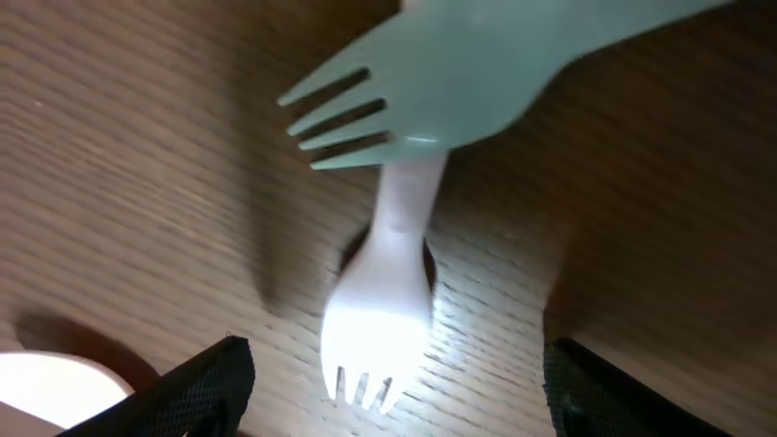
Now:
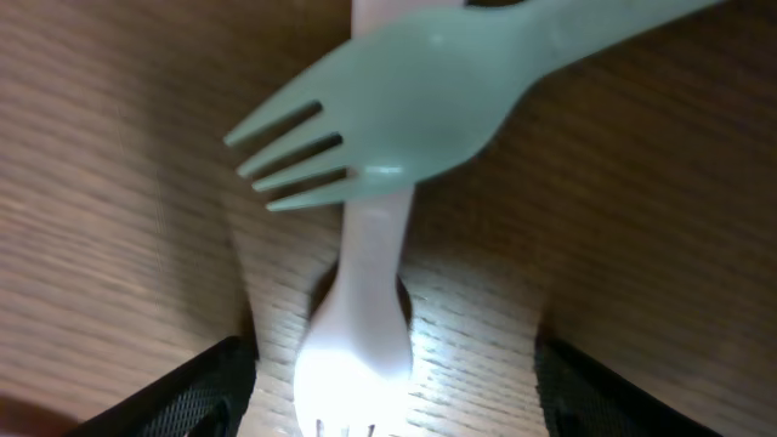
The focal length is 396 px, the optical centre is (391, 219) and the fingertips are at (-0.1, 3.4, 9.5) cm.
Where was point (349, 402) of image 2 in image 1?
[371, 352]
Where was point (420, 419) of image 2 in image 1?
[434, 381]
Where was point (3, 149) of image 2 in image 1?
[88, 98]
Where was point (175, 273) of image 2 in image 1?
[222, 220]
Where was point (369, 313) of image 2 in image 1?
[395, 271]
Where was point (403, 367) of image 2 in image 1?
[422, 326]
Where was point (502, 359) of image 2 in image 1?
[515, 330]
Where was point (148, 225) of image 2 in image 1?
[202, 174]
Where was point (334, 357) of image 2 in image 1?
[360, 310]
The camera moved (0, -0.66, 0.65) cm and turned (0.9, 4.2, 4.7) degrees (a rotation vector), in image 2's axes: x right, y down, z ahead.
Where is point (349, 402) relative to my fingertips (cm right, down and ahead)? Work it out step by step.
Same point in image 1: (371, 352)
Lens distortion: small
Corrected for the turn = (371, 352) rotated by (-0.9, -4.2, -4.7) degrees = (353, 362)
Disparity in y = 362 − 402 = -40 px
Pixels from centre = 362 − 219 = 143 px
Depth = (focal length × move down − pixels from centre × move ahead) ÷ disparity = (396 × (-0.66) − 143 × 0.65) ÷ (-40) = (-261.36 − 92.95) ÷ (-40) = -354.31 ÷ (-40) = 8.9 cm
Right of the camera = (x − centre x) × depth ÷ focal length = (349 − 391) × 8.9 ÷ 396 = -0.9 cm
Down from the camera = (y − centre y) × depth ÷ focal length = (402 − 219) × 8.9 ÷ 396 = 4.1 cm
Offset = (right, down, depth) − fingertips = (-0.9, 4.1, 8.9) − (-0.1, 3.4, 9.5) = (-0.8, 0.7, -0.6) cm
Would closing now pinch that exact spot? yes
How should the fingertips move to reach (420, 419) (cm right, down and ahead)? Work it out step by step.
Same point in image 1: (434, 381)
Lens distortion: small
Corrected for the turn = (434, 381) rotated by (-0.9, -4.2, -4.7) degrees = (418, 384)
Disparity in y = 384 − 419 = -35 px
Pixels from centre = 384 − 219 = 165 px
Depth = (focal length × move down − pixels from centre × move ahead) ÷ disparity = (396 × (-0.66) − 165 × 0.65) ÷ (-35) = (-261.36 − 107.25) ÷ (-35) = -368.61 ÷ (-35) = 10.5 cm
Right of the camera = (x − centre x) × depth ÷ focal length = (420 − 391) × 10.5 ÷ 396 = 0.8 cm
Down from the camera = (y − centre y) × depth ÷ focal length = (419 − 219) × 10.5 ÷ 396 = 5.3 cm
Offset = (right, down, depth) − fingertips = (0.8, 5.3, 10.5) − (-0.1, 3.4, 9.5) = (0.9, 1.9, 1.0) cm
Would closing now pinch that exact spot? no
